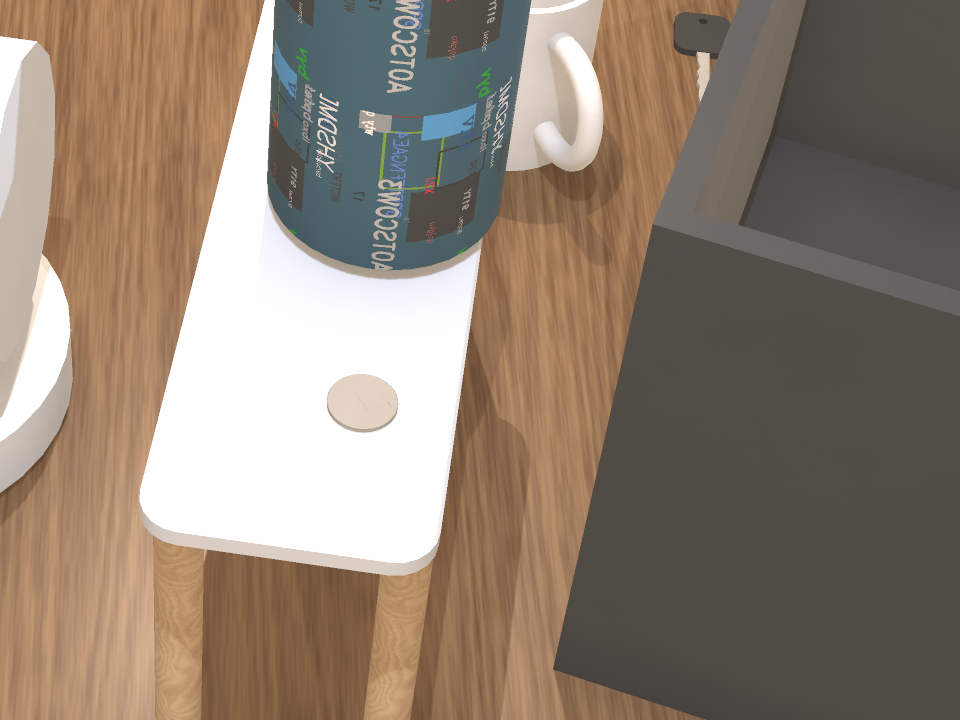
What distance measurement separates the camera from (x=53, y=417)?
2.701 feet

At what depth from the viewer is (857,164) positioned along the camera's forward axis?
970 millimetres

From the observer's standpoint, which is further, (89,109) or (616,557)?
(89,109)

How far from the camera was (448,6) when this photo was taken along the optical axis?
61.5cm

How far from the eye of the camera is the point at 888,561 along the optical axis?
69.6 cm

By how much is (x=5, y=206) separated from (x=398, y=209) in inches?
5.75

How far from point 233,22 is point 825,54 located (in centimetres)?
25.4

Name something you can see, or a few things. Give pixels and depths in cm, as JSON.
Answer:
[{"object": "key", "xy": [700, 41], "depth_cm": 101.1}]

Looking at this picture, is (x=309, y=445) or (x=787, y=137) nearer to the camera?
(x=309, y=445)

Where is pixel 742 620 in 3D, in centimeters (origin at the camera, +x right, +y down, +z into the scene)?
(8.4, 8.4, 73.9)

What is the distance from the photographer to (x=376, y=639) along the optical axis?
695 mm

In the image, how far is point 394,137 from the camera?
0.65 meters

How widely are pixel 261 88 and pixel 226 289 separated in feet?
0.29

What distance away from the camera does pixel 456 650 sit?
2.602 feet

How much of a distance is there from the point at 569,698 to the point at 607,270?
0.666 ft

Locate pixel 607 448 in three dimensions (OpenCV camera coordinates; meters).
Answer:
(0.039, 0.027, 0.700)

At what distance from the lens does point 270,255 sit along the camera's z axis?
0.70m

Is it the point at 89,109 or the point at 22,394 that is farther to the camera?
the point at 89,109
